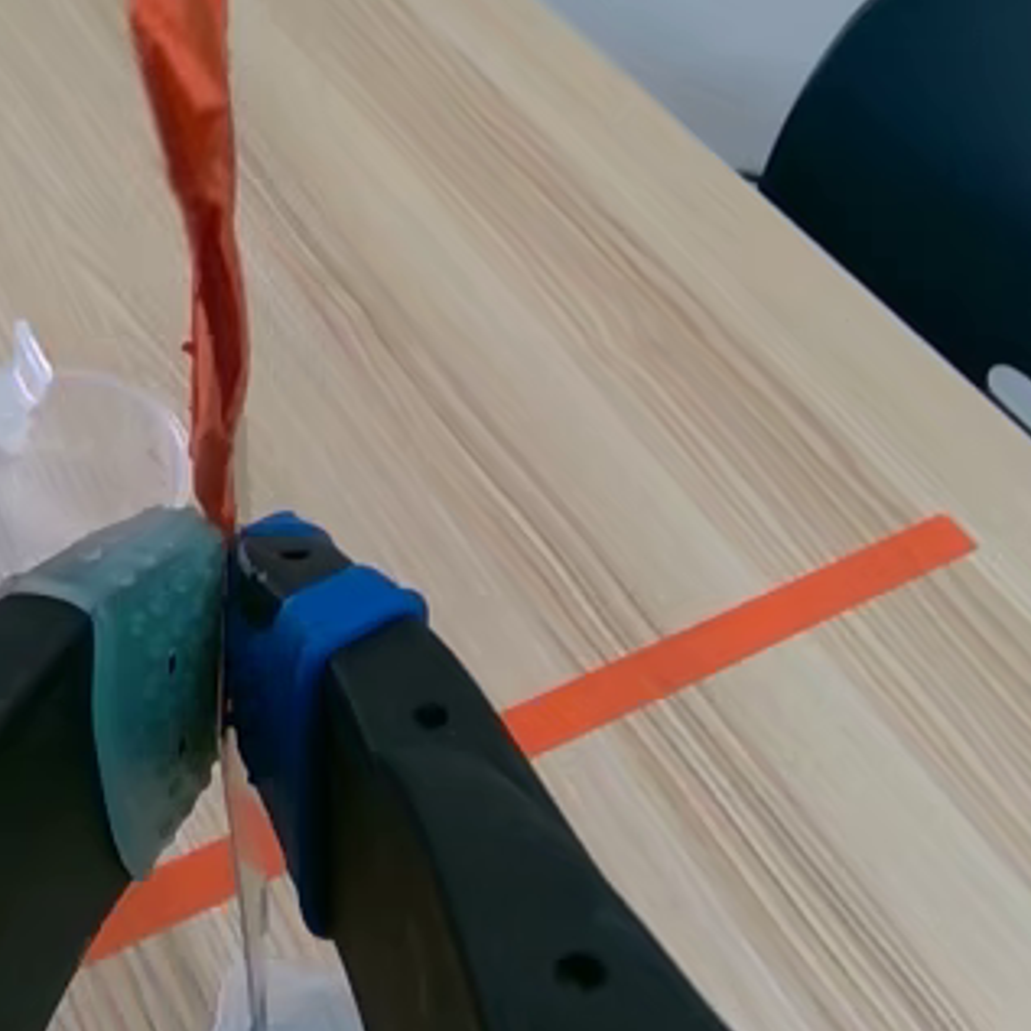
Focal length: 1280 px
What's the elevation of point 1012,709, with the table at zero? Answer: 0.0 cm
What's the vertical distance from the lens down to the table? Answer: 38.9 cm
